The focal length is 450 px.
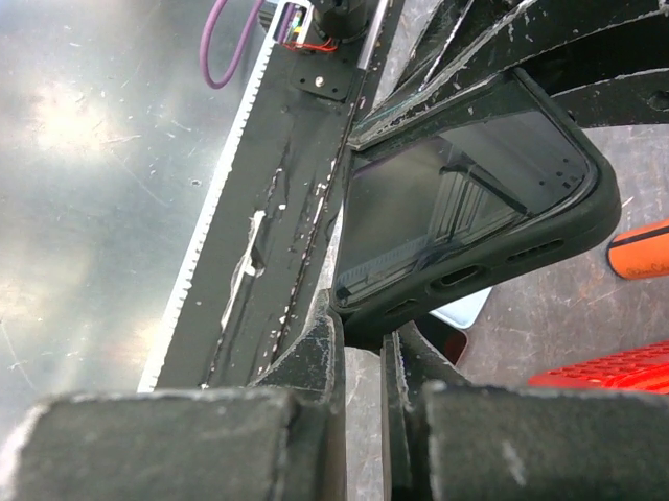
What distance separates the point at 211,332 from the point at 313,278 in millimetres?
125

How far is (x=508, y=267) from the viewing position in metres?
0.102

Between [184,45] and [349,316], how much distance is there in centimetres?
54.8

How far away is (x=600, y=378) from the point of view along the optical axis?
13.40 inches

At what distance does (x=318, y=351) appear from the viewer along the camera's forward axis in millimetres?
96

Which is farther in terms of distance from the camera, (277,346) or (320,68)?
(320,68)

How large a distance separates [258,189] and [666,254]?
42.8cm

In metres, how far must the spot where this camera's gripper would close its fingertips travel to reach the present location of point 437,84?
0.087

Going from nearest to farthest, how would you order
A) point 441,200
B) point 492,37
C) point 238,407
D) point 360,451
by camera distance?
1. point 238,407
2. point 360,451
3. point 441,200
4. point 492,37

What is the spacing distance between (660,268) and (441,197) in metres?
0.418

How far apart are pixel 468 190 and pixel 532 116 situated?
0.032 metres

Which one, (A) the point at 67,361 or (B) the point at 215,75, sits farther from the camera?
(B) the point at 215,75

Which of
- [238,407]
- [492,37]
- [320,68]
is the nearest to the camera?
[238,407]

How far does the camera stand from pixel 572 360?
1.598 feet

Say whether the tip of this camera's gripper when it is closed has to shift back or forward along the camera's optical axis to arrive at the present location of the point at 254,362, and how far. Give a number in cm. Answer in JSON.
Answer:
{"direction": "forward", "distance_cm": 35.3}

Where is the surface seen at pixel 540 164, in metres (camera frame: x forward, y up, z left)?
(0.109, 0.022, -0.052)

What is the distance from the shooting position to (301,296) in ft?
1.682

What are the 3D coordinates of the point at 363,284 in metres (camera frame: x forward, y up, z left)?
(0.122, -0.009, -0.008)

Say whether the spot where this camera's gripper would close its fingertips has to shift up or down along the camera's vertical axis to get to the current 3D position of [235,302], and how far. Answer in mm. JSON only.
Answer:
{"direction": "down", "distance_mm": 39}

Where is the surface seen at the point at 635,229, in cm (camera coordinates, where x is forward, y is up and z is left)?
(50.6, 2.6, -35.9)

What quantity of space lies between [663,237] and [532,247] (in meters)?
0.405

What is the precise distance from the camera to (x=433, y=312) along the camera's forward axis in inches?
19.31

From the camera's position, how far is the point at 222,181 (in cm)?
53.2

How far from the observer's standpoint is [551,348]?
1.608 feet

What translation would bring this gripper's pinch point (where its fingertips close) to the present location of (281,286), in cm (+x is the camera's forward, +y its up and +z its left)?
(36.5, -2.3, 6.9)

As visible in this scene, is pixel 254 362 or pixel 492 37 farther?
pixel 254 362

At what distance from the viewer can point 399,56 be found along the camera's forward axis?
0.550m
